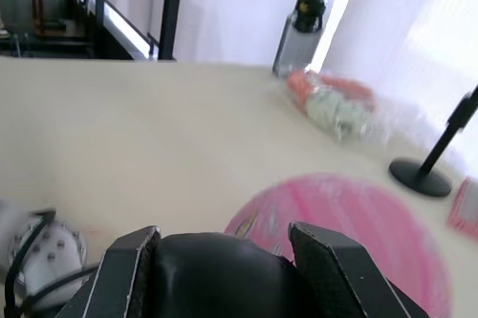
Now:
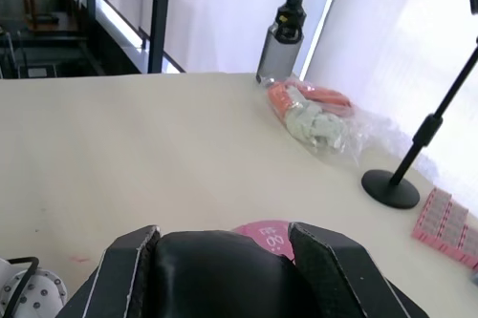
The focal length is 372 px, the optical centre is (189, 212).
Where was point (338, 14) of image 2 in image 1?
[357, 8]
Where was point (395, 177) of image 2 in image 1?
[425, 165]
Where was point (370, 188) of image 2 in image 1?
[400, 175]
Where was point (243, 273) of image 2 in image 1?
on the gripper
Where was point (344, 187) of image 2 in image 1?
[372, 174]
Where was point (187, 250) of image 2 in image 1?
on the gripper
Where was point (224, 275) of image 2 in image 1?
on the gripper
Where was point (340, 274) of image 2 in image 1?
on the gripper
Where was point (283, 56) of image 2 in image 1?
[302, 46]
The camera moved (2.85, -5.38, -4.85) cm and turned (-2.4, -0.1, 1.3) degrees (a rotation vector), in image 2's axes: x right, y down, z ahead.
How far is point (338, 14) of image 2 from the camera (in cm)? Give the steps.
Match in image 1: (357, 8)
Lens distortion: small
With the camera's turn undone = (357, 8) rotated by (2.4, 0.1, -1.3) degrees = (357, -17)
Parallax in y = -17 − 14 = -31 px
Pixels from centre = -17 − 212 = -229 px
Depth = (focal length × move down − pixels from centre × move ahead) ÷ parallax = (372 × (-5.38) − (-229) × (-4.85)) ÷ (-31) = (-2001.36 − 1110.65) ÷ (-31) = -3112.01 ÷ (-31) = 100.4 cm
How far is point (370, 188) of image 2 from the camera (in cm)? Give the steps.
Match in image 1: (400, 175)
Lens distortion: small
With the camera's turn undone = (400, 175) rotated by (2.4, 0.1, -1.3) degrees = (401, 154)
Parallax in y = 154 − 188 = -34 px
Pixels from centre = 154 − 212 = -58 px
Depth = (focal length × move down − pixels from centre × move ahead) ÷ parallax = (372 × (-5.38) − (-58) × (-4.85)) ÷ (-34) = (-2001.36 − 281.3) ÷ (-34) = -2282.66 ÷ (-34) = 67.1 cm
